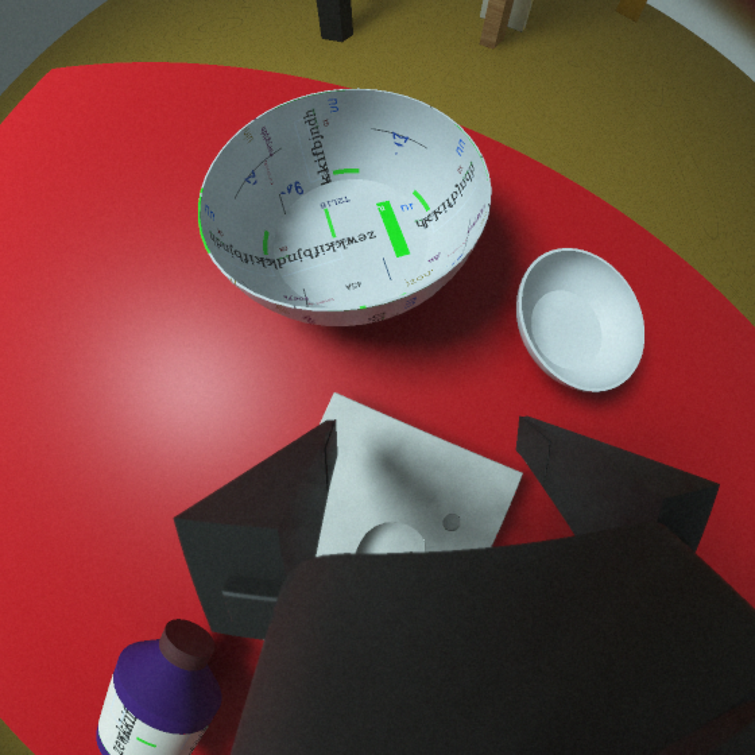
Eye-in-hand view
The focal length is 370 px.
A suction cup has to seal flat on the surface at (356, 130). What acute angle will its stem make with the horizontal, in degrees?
19°
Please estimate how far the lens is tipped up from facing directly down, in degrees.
11°
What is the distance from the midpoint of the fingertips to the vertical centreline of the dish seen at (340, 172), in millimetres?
130 mm
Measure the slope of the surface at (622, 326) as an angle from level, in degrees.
54°
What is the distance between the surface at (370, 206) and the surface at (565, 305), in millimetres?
140 mm
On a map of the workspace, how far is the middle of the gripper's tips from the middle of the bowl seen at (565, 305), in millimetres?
114 mm
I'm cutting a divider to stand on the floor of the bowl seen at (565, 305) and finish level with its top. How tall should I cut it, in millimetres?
25 mm
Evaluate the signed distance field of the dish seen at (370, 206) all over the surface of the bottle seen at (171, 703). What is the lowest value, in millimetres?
179 mm
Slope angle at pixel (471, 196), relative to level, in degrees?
77°
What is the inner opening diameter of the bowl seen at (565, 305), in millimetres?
82 mm
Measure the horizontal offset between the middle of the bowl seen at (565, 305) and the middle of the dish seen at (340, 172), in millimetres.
147 mm
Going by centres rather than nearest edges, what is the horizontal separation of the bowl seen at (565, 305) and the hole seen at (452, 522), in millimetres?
133 mm
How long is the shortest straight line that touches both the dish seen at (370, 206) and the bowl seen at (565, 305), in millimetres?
34 mm
